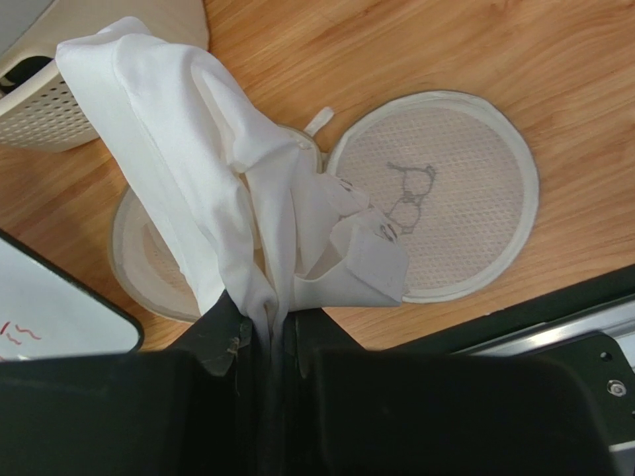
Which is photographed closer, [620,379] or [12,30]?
[12,30]

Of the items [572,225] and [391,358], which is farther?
[572,225]

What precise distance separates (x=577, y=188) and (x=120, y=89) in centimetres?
30.9

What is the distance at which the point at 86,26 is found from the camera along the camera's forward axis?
0.26 metres

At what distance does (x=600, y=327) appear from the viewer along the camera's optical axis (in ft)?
1.02

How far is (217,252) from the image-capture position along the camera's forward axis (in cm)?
10.4

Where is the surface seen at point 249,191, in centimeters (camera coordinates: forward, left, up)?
(10.4, 1.7, 1.2)

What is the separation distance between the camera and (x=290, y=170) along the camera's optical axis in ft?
0.36

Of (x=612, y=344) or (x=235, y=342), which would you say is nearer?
(x=235, y=342)

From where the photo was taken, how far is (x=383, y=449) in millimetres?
33

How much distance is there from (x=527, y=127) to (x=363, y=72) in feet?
0.42

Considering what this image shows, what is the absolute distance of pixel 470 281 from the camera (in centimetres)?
33.1

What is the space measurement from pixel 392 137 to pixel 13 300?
35.3 centimetres

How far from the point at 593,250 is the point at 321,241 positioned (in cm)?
27.3

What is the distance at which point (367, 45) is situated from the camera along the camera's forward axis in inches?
13.75

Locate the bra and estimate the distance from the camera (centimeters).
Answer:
(224, 189), 10.1 centimeters

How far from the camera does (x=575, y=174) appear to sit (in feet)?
1.03

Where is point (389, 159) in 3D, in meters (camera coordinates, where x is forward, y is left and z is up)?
(0.346, -0.057, 0.062)
